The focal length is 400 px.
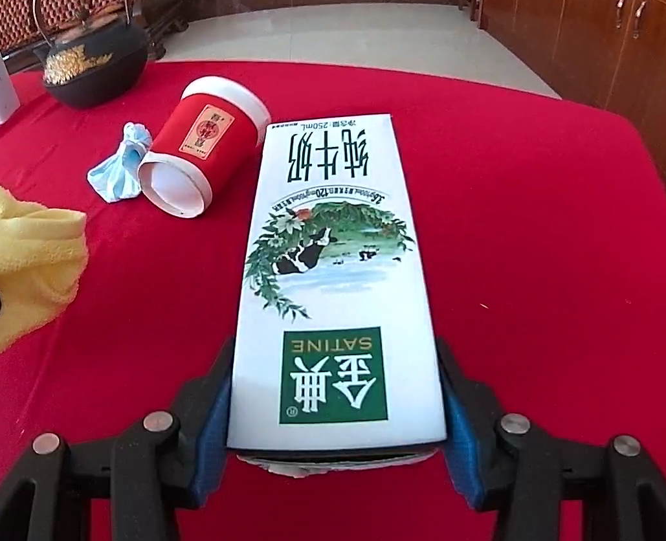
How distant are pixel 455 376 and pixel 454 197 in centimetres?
18.0

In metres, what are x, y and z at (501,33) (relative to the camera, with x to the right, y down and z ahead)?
(0.848, -1.167, 1.601)

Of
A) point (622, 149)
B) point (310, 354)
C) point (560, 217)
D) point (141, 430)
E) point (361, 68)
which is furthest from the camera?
point (361, 68)

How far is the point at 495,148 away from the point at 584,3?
4.216 ft

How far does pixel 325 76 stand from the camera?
378 millimetres

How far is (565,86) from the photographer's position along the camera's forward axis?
121.6cm

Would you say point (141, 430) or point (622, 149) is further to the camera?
point (622, 149)

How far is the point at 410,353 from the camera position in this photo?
9.1 centimetres

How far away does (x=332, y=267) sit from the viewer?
10.6 centimetres

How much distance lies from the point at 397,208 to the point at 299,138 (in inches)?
1.97

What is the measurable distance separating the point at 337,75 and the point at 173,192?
0.232 metres

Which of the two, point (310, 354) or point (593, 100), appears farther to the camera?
point (593, 100)

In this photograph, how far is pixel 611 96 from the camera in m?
0.968

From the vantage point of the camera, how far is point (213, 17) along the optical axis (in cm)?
213.9

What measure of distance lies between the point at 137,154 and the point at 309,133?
0.620 ft

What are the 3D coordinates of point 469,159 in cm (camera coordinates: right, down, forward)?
(10.1, -8.0, 27.2)

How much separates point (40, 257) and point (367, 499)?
180mm

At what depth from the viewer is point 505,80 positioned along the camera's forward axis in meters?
1.371

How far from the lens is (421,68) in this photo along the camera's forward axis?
1.464 metres

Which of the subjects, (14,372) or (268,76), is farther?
(268,76)

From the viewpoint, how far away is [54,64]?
1.075 ft

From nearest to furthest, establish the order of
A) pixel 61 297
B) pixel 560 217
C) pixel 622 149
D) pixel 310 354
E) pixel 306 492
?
pixel 310 354, pixel 306 492, pixel 61 297, pixel 560 217, pixel 622 149

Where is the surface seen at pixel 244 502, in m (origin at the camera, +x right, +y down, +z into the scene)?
(-0.036, 0.096, 0.141)
